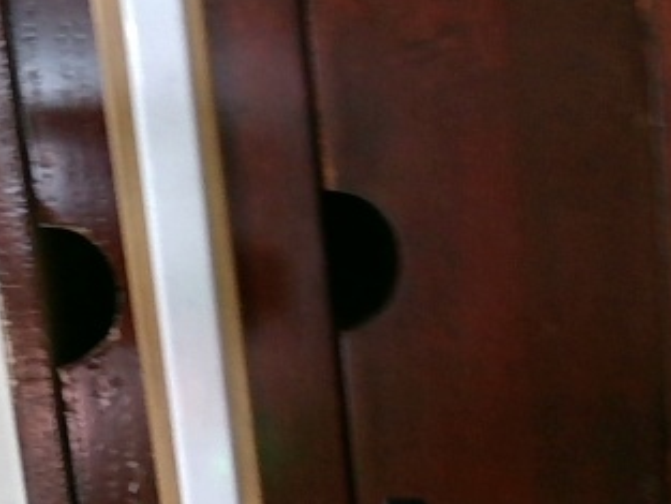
(1) Judging by depth only, is the handle located at (x=176, y=327) nearer to the viewer than the spot at (x=286, y=309)? True or false?
Solution: True.
(2) Which is the more faraway one, the spot at (x=226, y=176) or the spot at (x=161, y=247)?
Solution: The spot at (x=226, y=176).
(3) What's the as-the-crow-flies distance from the spot at (x=50, y=211) to the handle located at (x=176, y=327)? Give it in centimeters.
Solution: 5.3cm.
(4) How far into the scene is the spot at (x=50, y=211), counting from the camera? Give it in centimeters.
Solution: 22.1cm.
(5) What's the distance to the spot at (x=354, y=496) from the camera position? Give it in centimeters.
Solution: 25.3cm.
(6) Roughly how far is the spot at (x=161, y=247) from the spot at (x=286, y=309) in the actual scene? Give it in centimeters.
Solution: 5.2cm.
